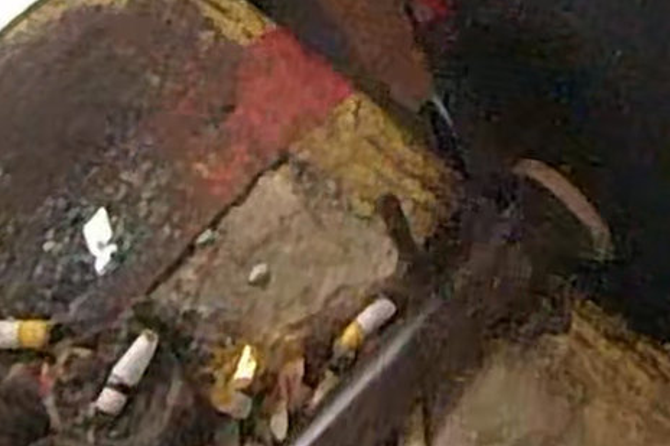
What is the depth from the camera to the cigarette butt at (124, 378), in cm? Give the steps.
Opposite edges: (154, 330), (101, 415)
Real span across the view ≈ 3.2 cm
Span in the image = √((154 − 101)² + (415 − 330)²) = 100 px
Focal length ≈ 1160 px
Distance = focal length × real span / span in the image = 1160 × 3.2 / 100 = 37.1 cm
